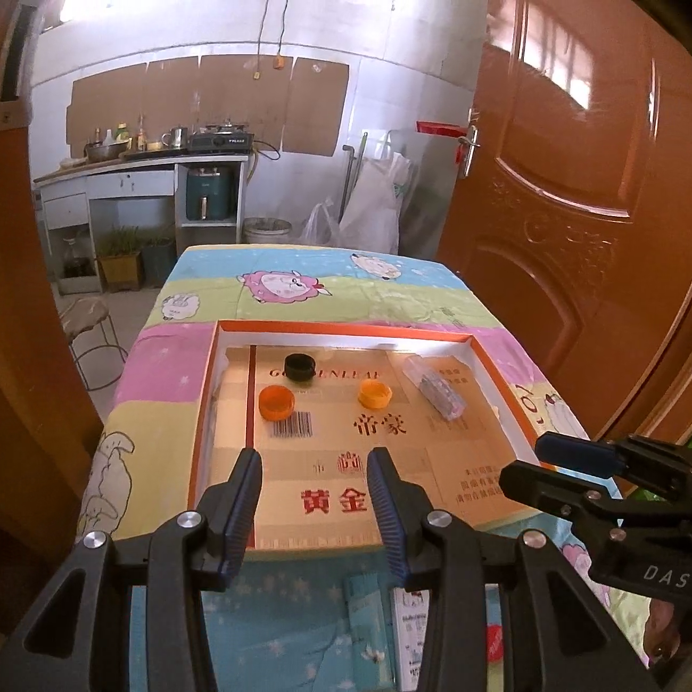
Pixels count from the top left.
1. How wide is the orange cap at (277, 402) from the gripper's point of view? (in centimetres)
Probably around 3.0 centimetres.
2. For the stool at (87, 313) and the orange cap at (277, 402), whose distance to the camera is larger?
The stool lies farther out.
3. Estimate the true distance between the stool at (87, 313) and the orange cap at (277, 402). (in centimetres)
That's roughly 111.0 centimetres.
